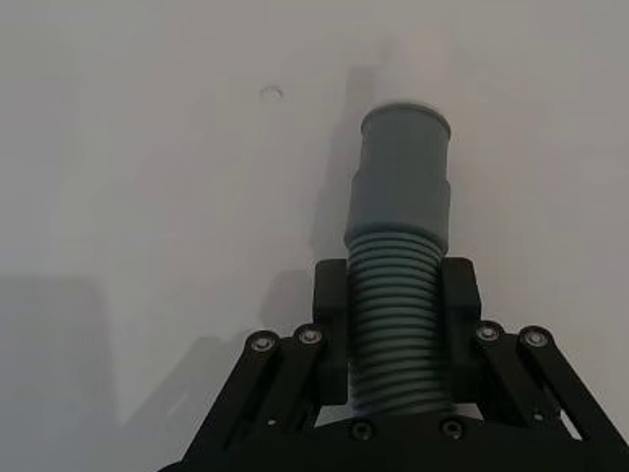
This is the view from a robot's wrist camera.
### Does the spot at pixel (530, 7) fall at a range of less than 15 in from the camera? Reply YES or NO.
YES

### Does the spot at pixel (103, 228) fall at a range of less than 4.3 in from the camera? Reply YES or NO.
NO

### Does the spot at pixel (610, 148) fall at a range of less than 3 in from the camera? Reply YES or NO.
NO

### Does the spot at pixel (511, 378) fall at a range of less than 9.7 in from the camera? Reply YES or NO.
YES

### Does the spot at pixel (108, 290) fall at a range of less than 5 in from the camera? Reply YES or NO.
NO

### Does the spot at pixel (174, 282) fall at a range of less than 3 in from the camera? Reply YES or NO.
NO

